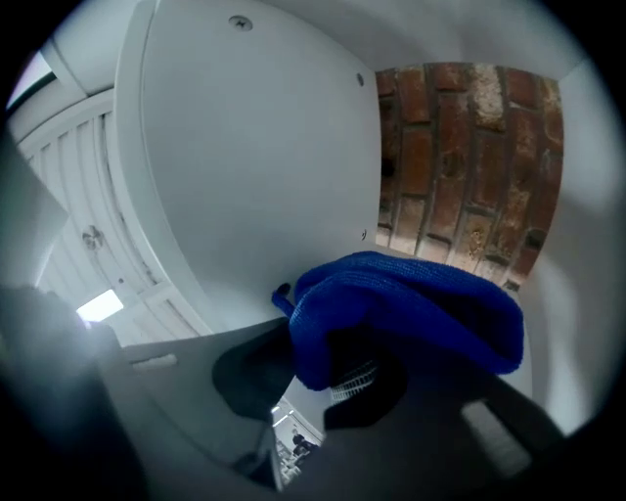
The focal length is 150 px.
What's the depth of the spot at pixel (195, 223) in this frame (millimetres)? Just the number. 59
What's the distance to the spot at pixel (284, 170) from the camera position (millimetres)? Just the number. 85
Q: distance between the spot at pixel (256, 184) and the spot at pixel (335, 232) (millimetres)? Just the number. 89
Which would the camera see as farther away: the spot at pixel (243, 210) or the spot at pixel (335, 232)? spot at pixel (335, 232)
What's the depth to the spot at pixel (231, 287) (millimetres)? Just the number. 82
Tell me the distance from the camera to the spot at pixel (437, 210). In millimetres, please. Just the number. 209
